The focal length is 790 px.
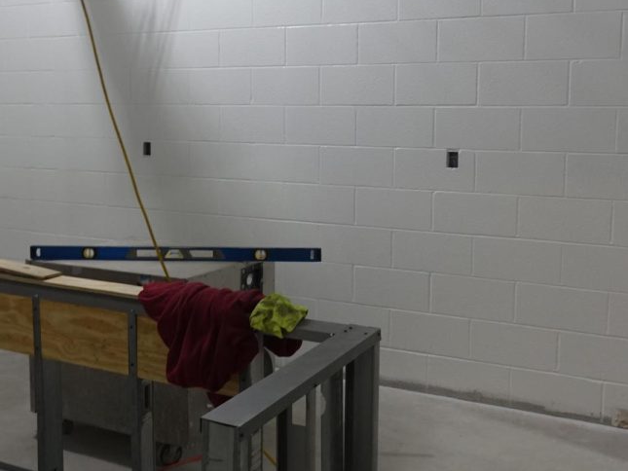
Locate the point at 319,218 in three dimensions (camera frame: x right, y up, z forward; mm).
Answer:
(28, 88, 3989)

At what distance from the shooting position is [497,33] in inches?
138

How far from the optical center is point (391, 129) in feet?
12.4

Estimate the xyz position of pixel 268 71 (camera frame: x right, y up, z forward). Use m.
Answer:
(-0.23, 0.83, 3.98)

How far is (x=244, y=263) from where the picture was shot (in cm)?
328

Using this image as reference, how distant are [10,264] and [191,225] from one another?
1.63 metres

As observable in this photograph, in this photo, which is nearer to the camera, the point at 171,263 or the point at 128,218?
the point at 171,263

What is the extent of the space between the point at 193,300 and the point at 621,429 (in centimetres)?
219

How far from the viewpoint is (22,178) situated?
4783 millimetres

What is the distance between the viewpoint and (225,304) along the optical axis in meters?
2.18

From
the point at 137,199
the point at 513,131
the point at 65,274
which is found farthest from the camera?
the point at 137,199

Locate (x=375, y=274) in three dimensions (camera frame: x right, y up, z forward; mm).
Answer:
(300, -191, 3923)

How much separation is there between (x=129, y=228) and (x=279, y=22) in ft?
4.79

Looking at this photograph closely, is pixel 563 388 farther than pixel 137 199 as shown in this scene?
No

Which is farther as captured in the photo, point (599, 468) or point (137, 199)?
point (137, 199)

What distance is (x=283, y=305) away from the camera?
217 centimetres

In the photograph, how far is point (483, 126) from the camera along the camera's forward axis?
3585mm

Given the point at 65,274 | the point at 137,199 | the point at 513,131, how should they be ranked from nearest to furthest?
1. the point at 65,274
2. the point at 513,131
3. the point at 137,199

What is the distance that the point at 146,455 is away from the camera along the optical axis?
255cm

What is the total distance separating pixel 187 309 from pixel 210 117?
210 centimetres

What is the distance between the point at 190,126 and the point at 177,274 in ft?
4.70

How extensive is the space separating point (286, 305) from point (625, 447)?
1897 millimetres

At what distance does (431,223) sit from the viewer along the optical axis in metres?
3.75
